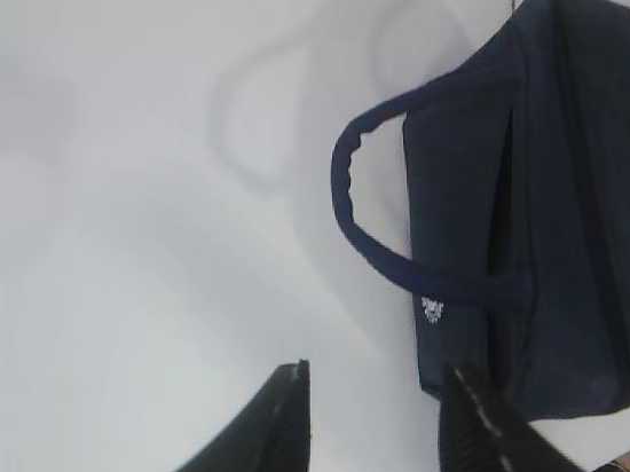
The side-to-side move that centers the gripper on the bag seen at [561, 274] is 9.1 centimetres right.
The gripper's remaining advance to be level with the bag seen at [561, 274] is 15.0 centimetres.
